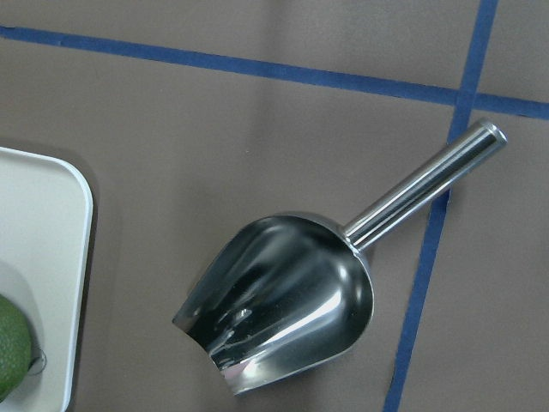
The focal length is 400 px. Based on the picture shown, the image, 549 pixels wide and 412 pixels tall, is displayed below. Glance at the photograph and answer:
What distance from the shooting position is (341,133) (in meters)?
0.26

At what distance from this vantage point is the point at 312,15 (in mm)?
258

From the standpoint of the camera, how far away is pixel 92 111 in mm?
294

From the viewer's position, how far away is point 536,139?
0.24m

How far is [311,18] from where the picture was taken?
0.26 meters

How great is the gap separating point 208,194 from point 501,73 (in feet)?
0.67

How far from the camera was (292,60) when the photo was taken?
0.26m

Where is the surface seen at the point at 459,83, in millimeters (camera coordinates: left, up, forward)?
(-114, 75, 247)

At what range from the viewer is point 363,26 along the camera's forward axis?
0.25 m

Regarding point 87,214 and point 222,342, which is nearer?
point 222,342

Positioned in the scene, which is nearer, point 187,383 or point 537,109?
point 537,109

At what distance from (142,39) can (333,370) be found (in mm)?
271

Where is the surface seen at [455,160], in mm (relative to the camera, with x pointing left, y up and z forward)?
(-92, 22, 202)

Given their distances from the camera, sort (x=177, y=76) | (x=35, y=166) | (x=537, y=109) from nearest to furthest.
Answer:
(x=537, y=109) → (x=177, y=76) → (x=35, y=166)

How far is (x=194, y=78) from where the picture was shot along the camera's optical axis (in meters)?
0.28

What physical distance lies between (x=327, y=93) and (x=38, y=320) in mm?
288

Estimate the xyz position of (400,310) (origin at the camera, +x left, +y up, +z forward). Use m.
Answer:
(-0.085, -0.072, 0.269)

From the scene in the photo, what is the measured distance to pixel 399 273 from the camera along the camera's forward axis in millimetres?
266

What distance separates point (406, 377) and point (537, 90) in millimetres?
203

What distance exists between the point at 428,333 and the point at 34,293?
302 millimetres

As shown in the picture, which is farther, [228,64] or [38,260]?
[38,260]

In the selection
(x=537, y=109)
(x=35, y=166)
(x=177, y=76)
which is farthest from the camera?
(x=35, y=166)

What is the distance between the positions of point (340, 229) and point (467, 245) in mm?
93
